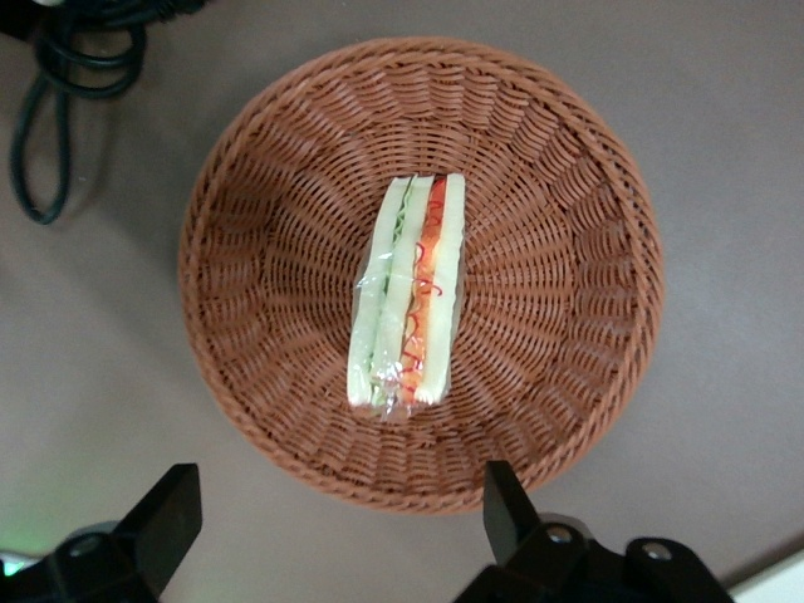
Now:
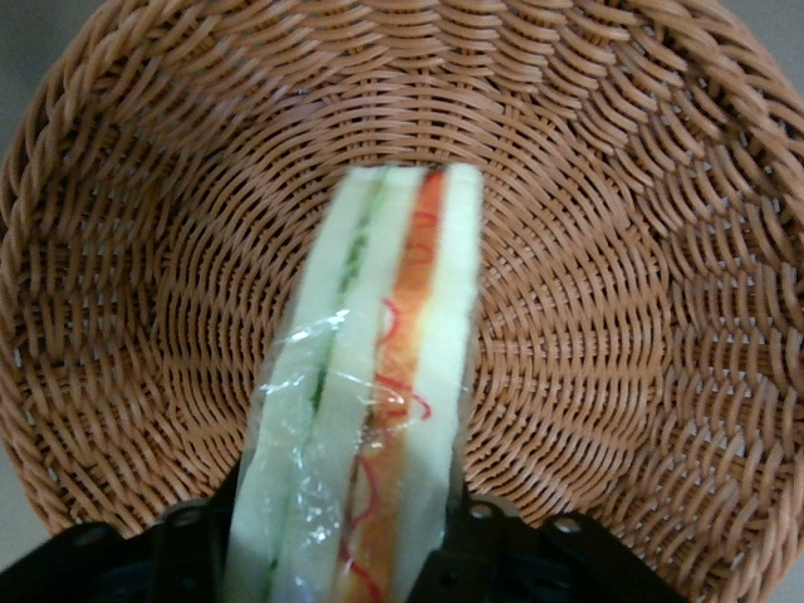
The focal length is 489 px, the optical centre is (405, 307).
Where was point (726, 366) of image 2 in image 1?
[602, 282]
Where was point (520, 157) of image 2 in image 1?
[480, 166]
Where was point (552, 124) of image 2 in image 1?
[498, 146]
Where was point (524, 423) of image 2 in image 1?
[489, 325]
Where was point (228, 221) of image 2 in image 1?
[309, 211]
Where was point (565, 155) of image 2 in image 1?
[506, 164]
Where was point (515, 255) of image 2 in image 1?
[479, 223]
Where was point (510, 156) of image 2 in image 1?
[474, 166]
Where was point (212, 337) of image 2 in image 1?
[300, 282]
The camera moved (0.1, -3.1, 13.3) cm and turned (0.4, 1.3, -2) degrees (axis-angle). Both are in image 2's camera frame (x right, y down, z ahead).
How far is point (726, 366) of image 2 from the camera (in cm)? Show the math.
Same point in image 1: (602, 282)
Lens distortion: small
Corrected for the turn = (602, 282) rotated by (-0.4, -1.3, 2) degrees = (590, 292)
Parallax in x = 590 - 726 = -136 px
Pixels from centre = 590 - 405 = 185 px
Depth = (focal length × move right - pixels from centre × move ahead) / parallax = (489 × 0.1 - 185 × 13.3) / (-136) = (48.9 - 2460.5) / (-136) = -2411.6 / (-136) = 17.7 cm
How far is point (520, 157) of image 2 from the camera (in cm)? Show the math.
Same point in image 1: (480, 166)
Lens distortion: small
Corrected for the turn = (480, 166) rotated by (-0.4, -1.3, 2) degrees = (473, 173)
Parallax in x = 473 - 520 = -47 px
Pixels from centre = 473 - 405 = 68 px
Depth = (focal length × move right - pixels from centre × move ahead) / parallax = (489 × 0.1 - 68 × 13.3) / (-47) = (48.9 - 904.4) / (-47) = -855.5 / (-47) = 18.2 cm
